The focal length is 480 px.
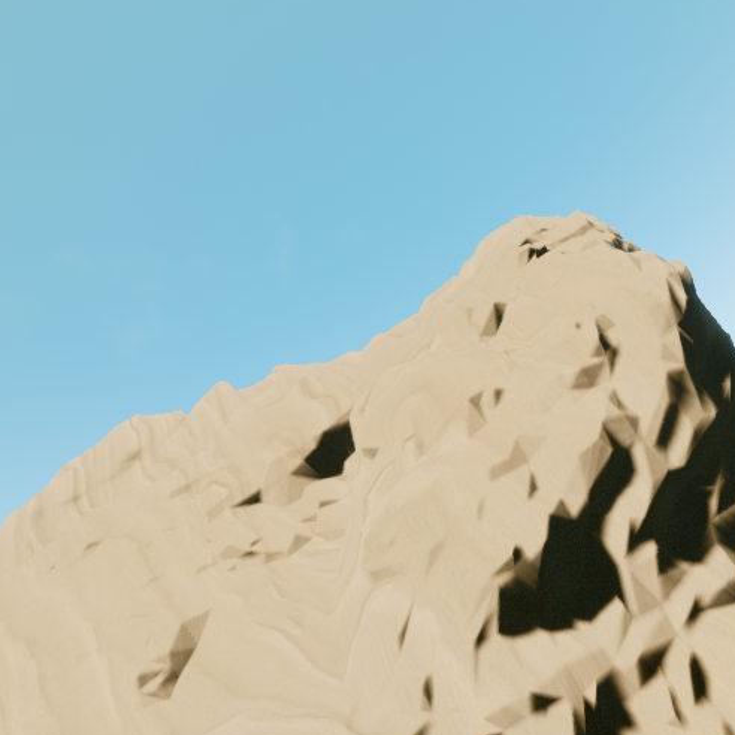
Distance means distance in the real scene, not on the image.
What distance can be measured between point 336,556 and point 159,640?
5.46m

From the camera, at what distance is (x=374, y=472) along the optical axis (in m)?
14.0

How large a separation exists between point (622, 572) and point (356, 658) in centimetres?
609

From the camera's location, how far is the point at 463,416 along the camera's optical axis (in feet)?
41.2

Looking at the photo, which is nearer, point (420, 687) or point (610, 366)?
point (420, 687)

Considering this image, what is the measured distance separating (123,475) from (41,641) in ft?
36.8

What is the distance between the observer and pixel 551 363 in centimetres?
1274

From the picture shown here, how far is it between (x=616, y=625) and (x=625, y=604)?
529 millimetres

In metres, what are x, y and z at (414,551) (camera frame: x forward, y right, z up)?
(11.18, 1.07, -4.12)

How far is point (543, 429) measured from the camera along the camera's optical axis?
465 inches

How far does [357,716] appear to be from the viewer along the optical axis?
34.5ft

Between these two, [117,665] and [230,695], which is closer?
[230,695]

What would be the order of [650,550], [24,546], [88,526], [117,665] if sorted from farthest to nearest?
[24,546]
[88,526]
[117,665]
[650,550]

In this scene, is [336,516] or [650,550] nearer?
[650,550]

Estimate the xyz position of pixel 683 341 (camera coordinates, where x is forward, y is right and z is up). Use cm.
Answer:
(1265, 841, 72)

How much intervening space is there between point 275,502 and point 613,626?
11789 mm

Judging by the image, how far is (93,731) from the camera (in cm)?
1226

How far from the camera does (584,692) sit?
30.5 ft

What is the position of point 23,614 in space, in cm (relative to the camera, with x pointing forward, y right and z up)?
(1632, -1113, -793)

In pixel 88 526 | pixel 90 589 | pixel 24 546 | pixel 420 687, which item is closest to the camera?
pixel 420 687

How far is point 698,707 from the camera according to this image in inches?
369

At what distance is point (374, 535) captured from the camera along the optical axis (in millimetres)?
12219

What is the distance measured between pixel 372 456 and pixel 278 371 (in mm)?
8114
